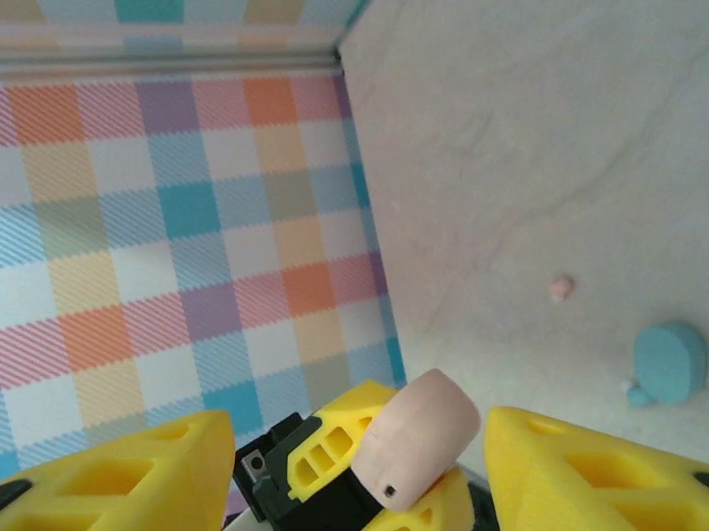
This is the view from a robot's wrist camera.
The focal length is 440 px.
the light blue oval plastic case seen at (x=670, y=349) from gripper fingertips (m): 0.32
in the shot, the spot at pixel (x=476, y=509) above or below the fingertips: below
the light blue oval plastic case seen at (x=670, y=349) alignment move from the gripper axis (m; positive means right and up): [0.23, -0.12]
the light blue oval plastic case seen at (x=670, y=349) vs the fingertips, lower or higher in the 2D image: higher
